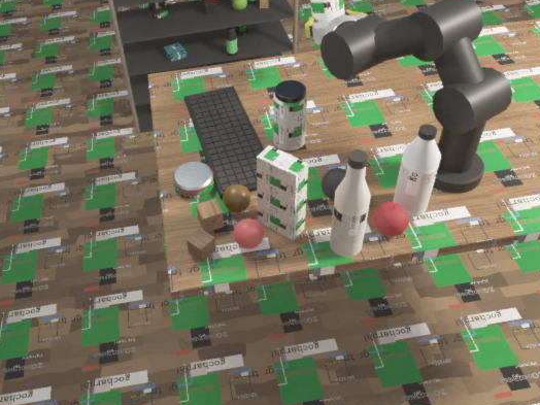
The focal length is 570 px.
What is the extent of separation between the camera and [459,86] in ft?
3.46

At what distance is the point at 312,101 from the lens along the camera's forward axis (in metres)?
1.41

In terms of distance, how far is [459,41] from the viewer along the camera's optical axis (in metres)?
1.04

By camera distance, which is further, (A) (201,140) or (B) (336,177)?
(A) (201,140)

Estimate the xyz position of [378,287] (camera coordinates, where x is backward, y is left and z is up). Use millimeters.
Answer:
(-2016, -366, -285)

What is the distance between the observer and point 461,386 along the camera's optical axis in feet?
5.86

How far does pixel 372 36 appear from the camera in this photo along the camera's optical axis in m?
1.05

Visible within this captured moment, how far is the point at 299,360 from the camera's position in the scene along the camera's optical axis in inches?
72.15

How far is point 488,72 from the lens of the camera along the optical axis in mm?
1080

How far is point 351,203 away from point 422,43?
1.073 feet

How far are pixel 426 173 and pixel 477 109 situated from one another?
0.14m

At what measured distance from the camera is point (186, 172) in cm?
119.5

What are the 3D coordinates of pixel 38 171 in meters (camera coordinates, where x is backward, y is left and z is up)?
(-2.395, 1.005, 0.133)

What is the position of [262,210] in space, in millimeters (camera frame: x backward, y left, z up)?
(-1116, 16, -15)

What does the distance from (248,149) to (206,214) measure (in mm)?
227

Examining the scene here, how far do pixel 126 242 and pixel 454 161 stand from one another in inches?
53.10

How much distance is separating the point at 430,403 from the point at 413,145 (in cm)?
99.2

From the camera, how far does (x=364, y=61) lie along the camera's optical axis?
3.457 ft

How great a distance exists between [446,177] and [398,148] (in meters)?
0.15
